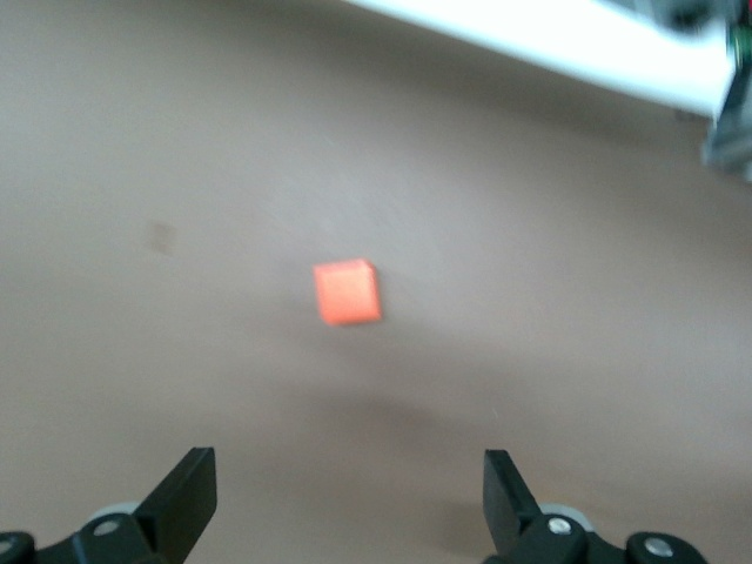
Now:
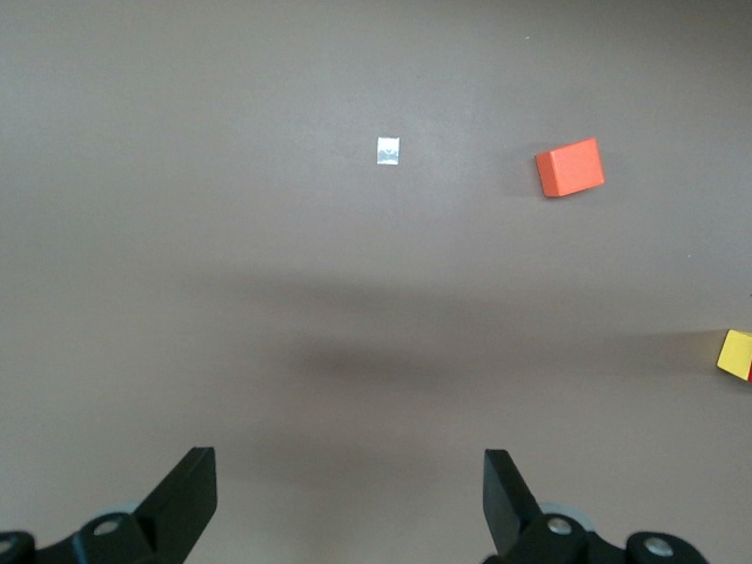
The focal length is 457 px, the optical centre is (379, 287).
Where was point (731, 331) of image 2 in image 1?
hidden
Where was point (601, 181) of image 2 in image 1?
[377, 316]
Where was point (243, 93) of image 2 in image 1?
[16, 155]
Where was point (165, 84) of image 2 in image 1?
out of view
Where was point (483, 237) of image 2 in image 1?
[258, 355]
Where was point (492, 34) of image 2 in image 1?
[293, 135]
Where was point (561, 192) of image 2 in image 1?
[325, 321]
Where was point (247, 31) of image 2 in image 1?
[30, 91]
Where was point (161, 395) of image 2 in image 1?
out of view
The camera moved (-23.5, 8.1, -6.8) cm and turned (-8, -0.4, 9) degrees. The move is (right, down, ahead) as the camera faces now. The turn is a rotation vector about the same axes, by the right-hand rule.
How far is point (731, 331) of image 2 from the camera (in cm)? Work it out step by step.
Same point in image 1: hidden, so can't triangulate
Depth by eye ≈ 55.0 cm
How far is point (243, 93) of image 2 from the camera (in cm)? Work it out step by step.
Same point in image 1: (16, 155)
Lens distortion: small
With the camera's turn undone = (16, 155) rotated by (8, 0.4, -9) degrees = (-16, 146)
Parallax in x = -16 - 243 = -259 px
Pixels from centre = -16 - 379 = -395 px
Depth = (focal length × move right - pixels from centre × move ahead) / parallax = (457 × (-23.5) - (-395) × (-6.8)) / (-259) = (-10739.5 - 2686) / (-259) = -13425.5 / (-259) = 51.8 cm
